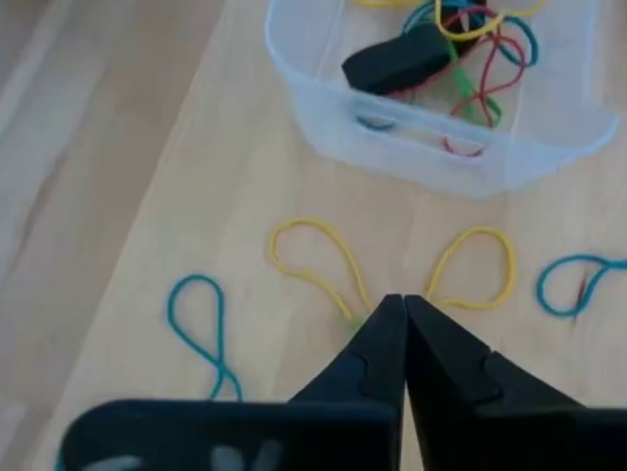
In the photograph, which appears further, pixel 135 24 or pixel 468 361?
pixel 135 24

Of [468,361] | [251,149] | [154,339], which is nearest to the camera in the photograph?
[468,361]

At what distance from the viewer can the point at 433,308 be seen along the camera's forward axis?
0.09 m

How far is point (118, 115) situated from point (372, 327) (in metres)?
0.22

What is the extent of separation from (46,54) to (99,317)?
0.15 m

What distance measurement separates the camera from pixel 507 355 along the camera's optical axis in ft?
0.69

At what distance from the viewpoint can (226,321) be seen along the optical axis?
0.711ft

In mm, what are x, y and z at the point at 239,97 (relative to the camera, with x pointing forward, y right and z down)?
(245, -41, -78)

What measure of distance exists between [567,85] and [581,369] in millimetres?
167

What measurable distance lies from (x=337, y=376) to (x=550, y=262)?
0.20 meters

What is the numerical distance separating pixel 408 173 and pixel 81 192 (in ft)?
0.57

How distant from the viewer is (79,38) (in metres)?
0.26

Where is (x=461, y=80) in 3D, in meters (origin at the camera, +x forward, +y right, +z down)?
(0.241, 0.087, -0.091)

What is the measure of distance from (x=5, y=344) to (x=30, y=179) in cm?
8.4

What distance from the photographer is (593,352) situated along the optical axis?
0.687 ft

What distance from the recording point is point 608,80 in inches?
9.71

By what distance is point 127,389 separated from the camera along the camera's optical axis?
0.21 m

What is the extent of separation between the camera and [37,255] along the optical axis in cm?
22.6

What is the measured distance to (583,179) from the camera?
23.2cm

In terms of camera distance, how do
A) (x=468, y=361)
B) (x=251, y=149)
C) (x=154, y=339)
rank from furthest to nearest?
(x=251, y=149), (x=154, y=339), (x=468, y=361)

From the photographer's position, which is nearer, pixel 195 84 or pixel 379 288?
pixel 379 288

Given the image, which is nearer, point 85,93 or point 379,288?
point 379,288

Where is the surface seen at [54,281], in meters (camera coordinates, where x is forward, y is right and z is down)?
(0.223, -0.129, 0.023)
